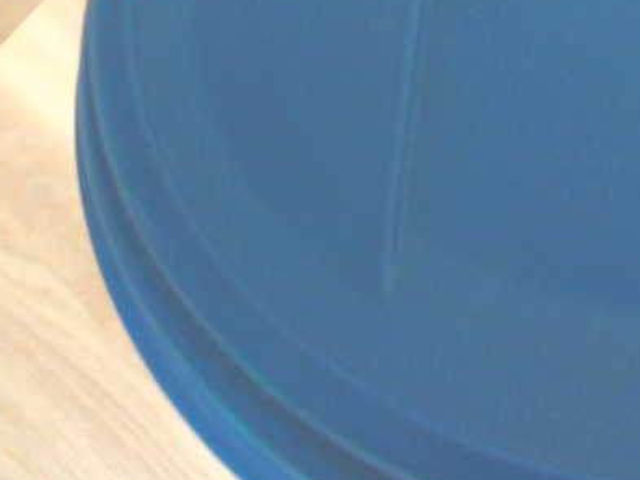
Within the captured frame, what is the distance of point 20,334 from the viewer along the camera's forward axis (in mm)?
420

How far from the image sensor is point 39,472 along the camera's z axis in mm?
418

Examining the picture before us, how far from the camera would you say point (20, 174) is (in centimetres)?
42.2

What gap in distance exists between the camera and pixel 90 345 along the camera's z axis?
417mm

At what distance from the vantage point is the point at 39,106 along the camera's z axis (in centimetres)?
42.2

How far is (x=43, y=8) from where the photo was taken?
1.389 ft

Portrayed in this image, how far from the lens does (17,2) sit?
42.5cm

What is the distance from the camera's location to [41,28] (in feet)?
1.388
